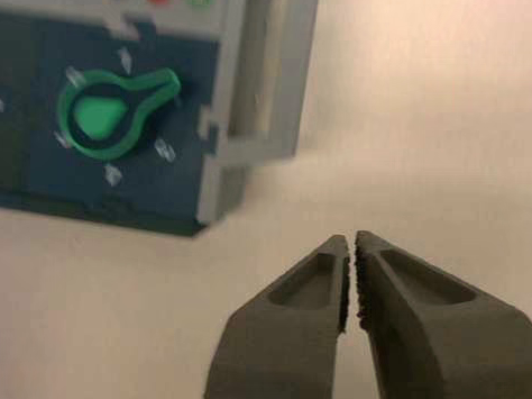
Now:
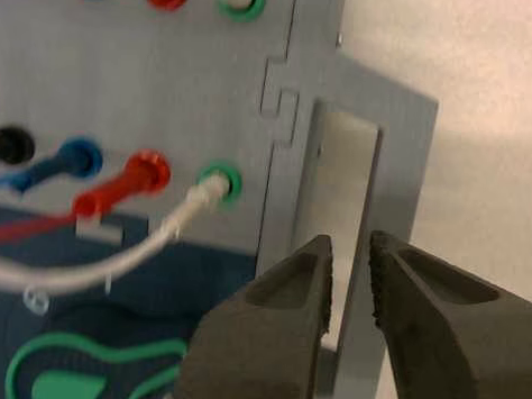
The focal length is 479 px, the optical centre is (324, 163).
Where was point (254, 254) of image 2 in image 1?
[217, 41]
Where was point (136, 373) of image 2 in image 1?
[142, 94]
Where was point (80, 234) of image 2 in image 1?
[110, 31]
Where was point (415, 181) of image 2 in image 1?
out of view
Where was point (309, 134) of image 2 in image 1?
out of view
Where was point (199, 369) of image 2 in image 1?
on the gripper
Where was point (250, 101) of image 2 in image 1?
out of view
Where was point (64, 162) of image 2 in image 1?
out of view
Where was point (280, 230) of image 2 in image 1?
[234, 21]
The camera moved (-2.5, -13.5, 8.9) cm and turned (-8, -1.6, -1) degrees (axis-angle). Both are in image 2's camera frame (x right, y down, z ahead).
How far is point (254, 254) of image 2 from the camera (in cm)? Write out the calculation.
Match in image 1: (217, 41)
Lens distortion: small
Corrected for the turn = (217, 41) rotated by (8, 1.6, 1) degrees = (229, -34)
Shift in y = -34 - 254 = -288 px
Pixels from centre = -34 - 163 = -197 px
Depth = (focal length · move down - pixels from centre · move ahead) / shift = (479 · (-13.5) - (-197) · 8.9) / (-288) = (-6466.5 - (-1753.3)) / (-288) = -4713.2 / (-288) = 16.4 cm
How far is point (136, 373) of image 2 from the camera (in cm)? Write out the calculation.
Match in image 1: (142, 94)
Lens distortion: small
Corrected for the turn = (142, 94) rotated by (8, 1.6, 1) degrees = (154, 22)
Shift in y = 22 - 373 = -351 px
Pixels from centre = 22 - 163 = -141 px
Depth = (focal length · move down - pixels from centre · move ahead) / shift = (479 · (-13.5) - (-141) · 8.9) / (-351) = (-6466.5 - (-1254.9)) / (-351) = -5211.6 / (-351) = 14.8 cm
